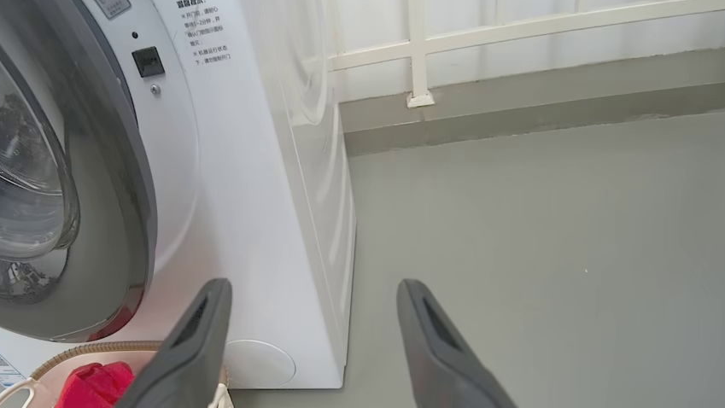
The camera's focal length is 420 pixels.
- Which is further into the scene, pixel (234,354) or pixel (534,255)?
= pixel (534,255)
- Give the depth of pixel (696,169) relative to the camera. In centimeters, please.
= 94.9
- distance camera pixel (540,306)
In centimeters, please.
= 68.3
- What's the depth to pixel (399,371)? In centimeters, please.
= 60.2
- Depth to pixel (294,54), please. In centimeters, please.
= 44.5
- What's the range from the camera to pixel (704,120)? In centimeters, please.
= 111.2
